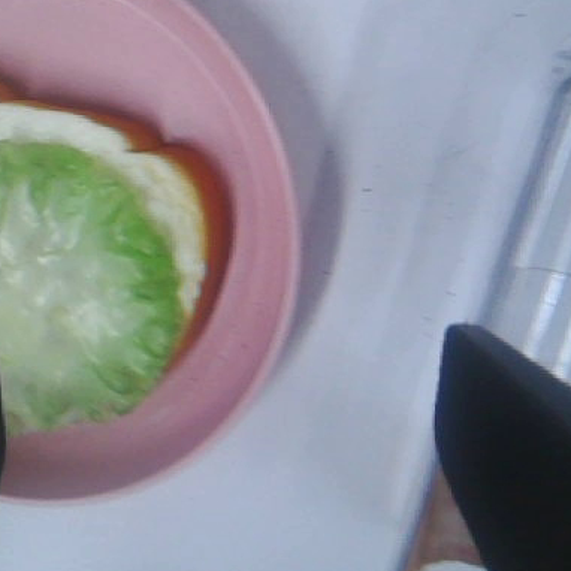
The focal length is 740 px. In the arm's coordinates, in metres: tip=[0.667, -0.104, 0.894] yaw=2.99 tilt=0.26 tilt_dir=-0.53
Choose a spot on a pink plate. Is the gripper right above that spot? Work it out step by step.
Pink plate: pixel (50, 14)
Going straight down, the gripper lands at: (293, 186)
Error right in the image ≈ -0.095 m
Error up in the image ≈ 0.052 m
Image right, in the arm's axes = (cos(yaw), sin(yaw)) = (cos(2.99), sin(2.99)) = (-0.989, 0.151)
Image up, in the arm's axes = (-sin(yaw), cos(yaw)) = (-0.151, -0.989)
Move = error right · image right + error up · image up = -0.095 · (-0.989, 0.151) + 0.052 · (-0.151, -0.989) = (0.086, -0.066) m
Target = tip + move = (0.667, -0.104) + (0.086, -0.066) = (0.753, -0.170) m
Length of the move = √(0.086² + (-0.066)²) = 0.108 m
Lined up (within 0.02 m)? 0.108 ≥ 0.02, so no
